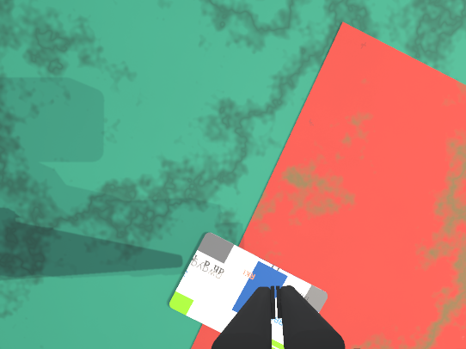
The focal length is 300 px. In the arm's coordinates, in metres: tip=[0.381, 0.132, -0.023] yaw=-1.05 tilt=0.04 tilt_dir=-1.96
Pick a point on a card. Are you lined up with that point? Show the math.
Card: pixel (231, 284)
Going straight down, the gripper lands at: (272, 266)
Error right in the picture ≈ -0.026 m
Error up in the picture ≈ -0.011 m
Picture right, in the arm's axes = (cos(yaw), sin(yaw)) = (cos(-1.05), sin(-1.05)) = (0.498, -0.867)
Picture up, in the arm's axes = (-sin(yaw), cos(yaw)) = (0.867, 0.498)
Move = error right · picture right + error up · picture up = -0.026 · (0.498, -0.867) + (-0.011) · (0.867, 0.498) = (-0.022, 0.017) m
Target = tip + move = (0.381, 0.132) + (-0.022, 0.017) = (0.359, 0.149) m
Length of the move = √((-0.022)² + 0.017²) = 0.028 m
Lined up (within 0.02 m)? 0.028 ≥ 0.02, so no
